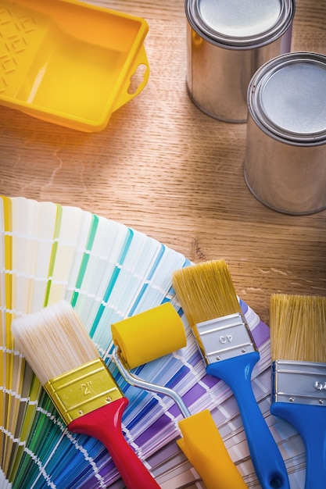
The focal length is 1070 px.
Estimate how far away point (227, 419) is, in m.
0.790
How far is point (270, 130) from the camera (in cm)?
80.9
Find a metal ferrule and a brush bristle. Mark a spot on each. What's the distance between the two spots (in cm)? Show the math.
Metal ferrule: at (83, 390), depth ≈ 77.5 cm
Brush bristle: at (53, 340), depth ≈ 79.0 cm
Offset across the image ≈ 4.1 cm
Depth offset = 79.0 - 77.5 = 1.5 cm
Straight-line distance = √(offset across the image² + depth offset²) = √(4.1² + 1.5²) = 4.4 cm
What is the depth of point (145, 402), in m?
0.798
